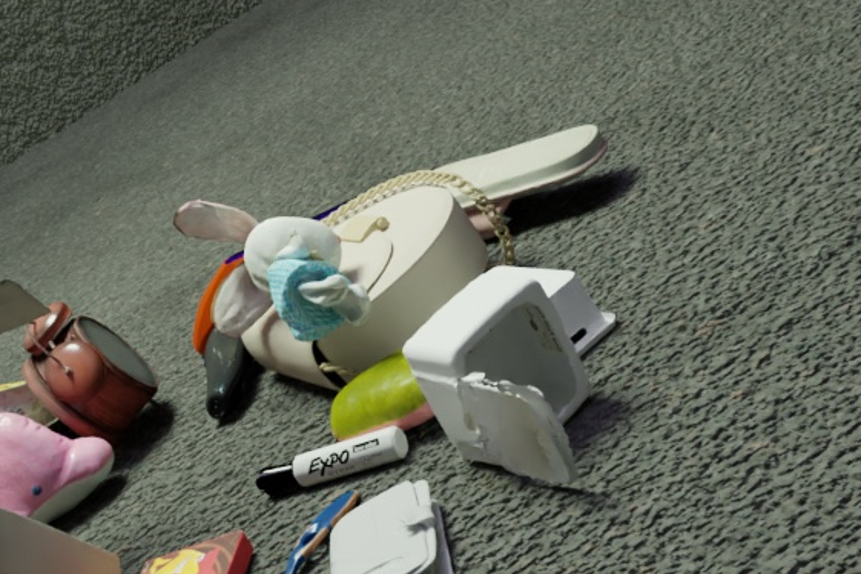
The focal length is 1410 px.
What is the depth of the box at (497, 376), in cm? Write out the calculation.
Opposite edges: (469, 283), (570, 485)
Physical size ≈ 14.7 cm
Apparent size = √((570 − 469)² + (485 − 283)²) = 226 px
Distance = focal length × physical size ÷ apparent size = 1410 × 14.7 ÷ 226 = 91.7 cm
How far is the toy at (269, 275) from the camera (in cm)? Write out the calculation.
Opposite edges: (174, 214), (366, 313)
Physical size ≈ 17.3 cm
Apparent size = √((366 − 174)² + (313 − 214)²) = 216 px
Distance = focal length × physical size ÷ apparent size = 1410 × 17.3 ÷ 216 = 112.9 cm
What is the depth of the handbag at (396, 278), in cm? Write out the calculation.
Opposite edges: (268, 369), (458, 194)
Physical size ≈ 22.8 cm
Apparent size = √((458 − 268)² + (369 − 194)²) = 258 px
Distance = focal length × physical size ÷ apparent size = 1410 × 22.8 ÷ 258 = 124.6 cm
